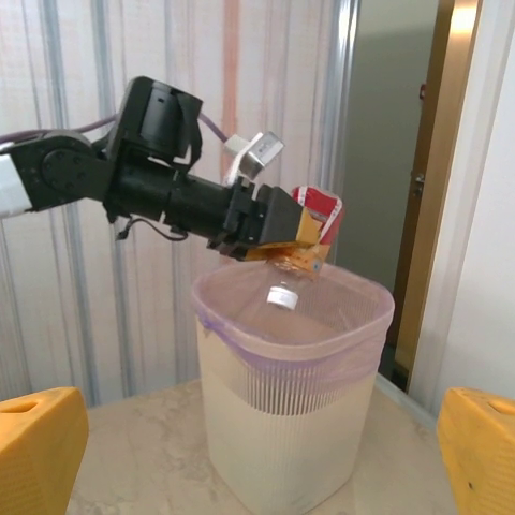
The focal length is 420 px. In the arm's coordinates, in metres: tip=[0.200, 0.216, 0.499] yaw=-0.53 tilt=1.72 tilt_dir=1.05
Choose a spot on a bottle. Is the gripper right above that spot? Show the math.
Bottle: pixel (283, 296)
Going straight down, the gripper lands: below the picture
Offset right in the picture ≈ 0.025 m
Offset up in the picture ≈ 0.325 m
Picture right, in the arm's axes = (cos(yaw), sin(yaw)) = (cos(-0.53), sin(-0.53)) = (0.863, -0.506)
Picture up, in the arm's axes = (-sin(yaw), cos(yaw)) = (0.506, 0.863)
Move = offset right · picture right + offset up · picture up = 0.025 · (0.863, -0.506) + 0.325 · (0.506, 0.863) = (0.186, 0.268) m
New position = tip + move = (0.200, 0.216) + (0.186, 0.268) = (0.386, 0.484) m
Length of the move = √(0.186² + 0.268²) = 0.326 m
Lined up (within 0.02 m)? 0.326 ≥ 0.02, so no
